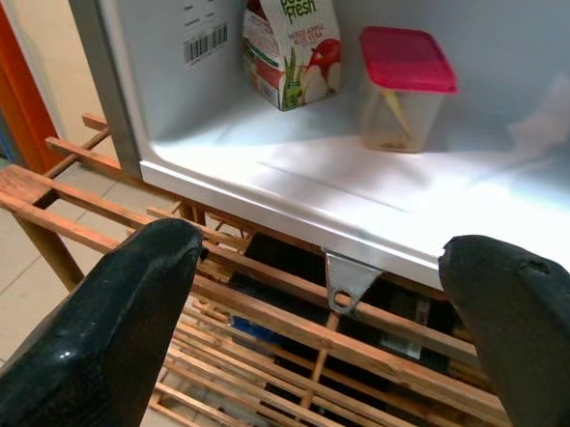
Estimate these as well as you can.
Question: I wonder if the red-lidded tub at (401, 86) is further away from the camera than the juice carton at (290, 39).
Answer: No.

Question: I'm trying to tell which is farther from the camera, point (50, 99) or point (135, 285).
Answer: Point (50, 99).

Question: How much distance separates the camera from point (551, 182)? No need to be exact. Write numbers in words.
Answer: Two hundred sixty-eight millimetres.

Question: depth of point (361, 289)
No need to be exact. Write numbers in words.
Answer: Two hundred forty-six millimetres.

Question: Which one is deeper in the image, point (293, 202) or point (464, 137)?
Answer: Point (464, 137).

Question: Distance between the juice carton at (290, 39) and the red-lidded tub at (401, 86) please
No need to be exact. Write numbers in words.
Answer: Ninety-nine millimetres.

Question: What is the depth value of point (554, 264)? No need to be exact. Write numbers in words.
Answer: Seventy-four millimetres.

